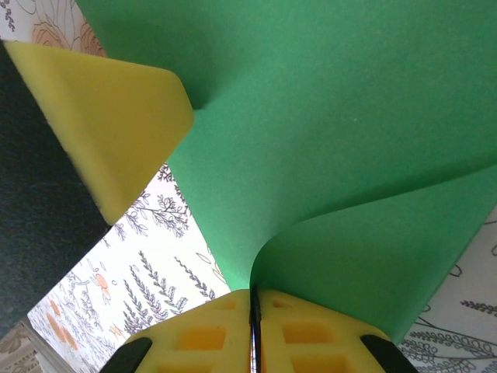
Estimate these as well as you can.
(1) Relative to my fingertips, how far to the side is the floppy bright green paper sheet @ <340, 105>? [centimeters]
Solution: Should be 1.8cm right.
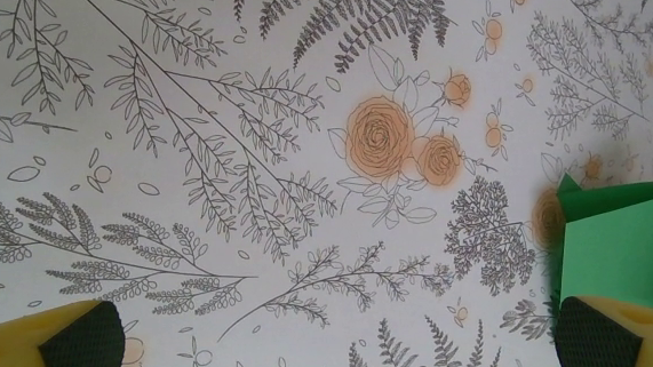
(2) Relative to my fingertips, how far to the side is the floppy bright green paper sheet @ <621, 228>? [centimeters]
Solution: Should be 18.3cm right.
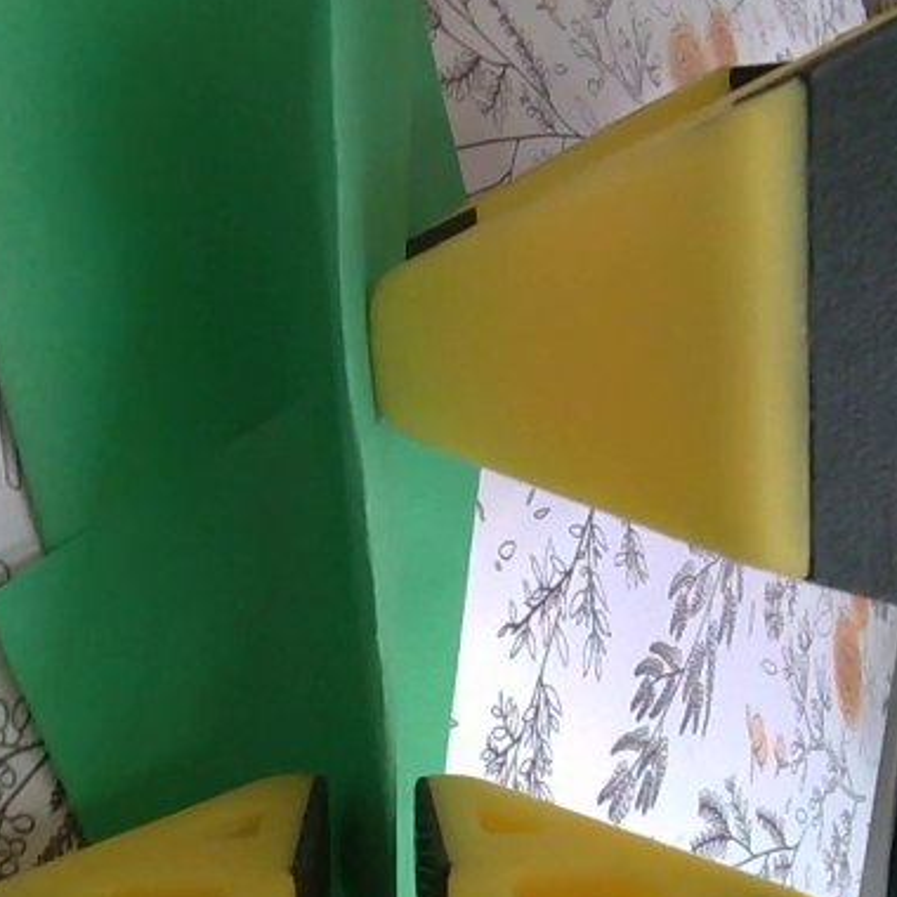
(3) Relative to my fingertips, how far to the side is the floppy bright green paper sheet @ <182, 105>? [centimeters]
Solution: Should be 2.0cm left.
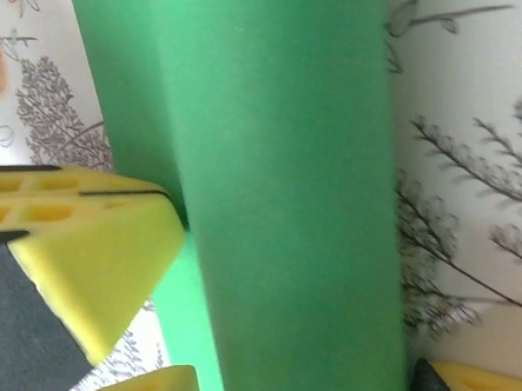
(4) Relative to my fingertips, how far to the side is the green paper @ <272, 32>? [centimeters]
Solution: Should be 0.6cm left.
